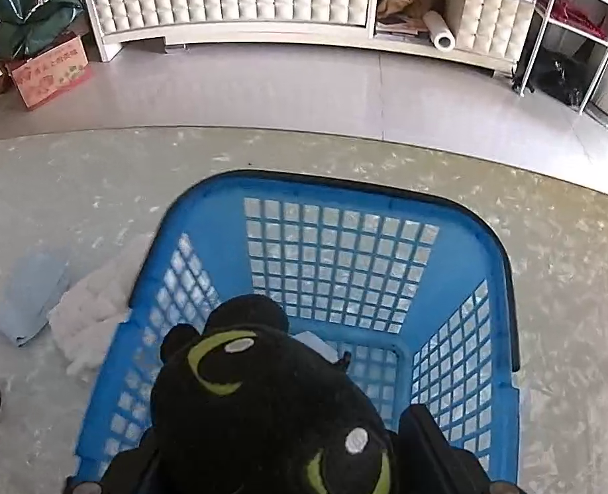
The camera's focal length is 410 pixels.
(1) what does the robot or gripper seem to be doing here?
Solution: it looks like it's moving a black plush toy into or out of a blue basket.
(2) What distance is the surface at (312,118) from the camera at? Reply in plain English.
Solution: That's 116.6 centimeters.
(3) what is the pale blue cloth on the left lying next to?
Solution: a fluffy white cloth
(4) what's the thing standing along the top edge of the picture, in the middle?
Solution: it's a long white cabinet with a tufted-looking front.
(5) I need to know which is nearer the camera, the white cabinet at pixel (261,8) or the open blue basket at pixel (499,279). Reply in plain English.
Solution: That's the open blue basket.
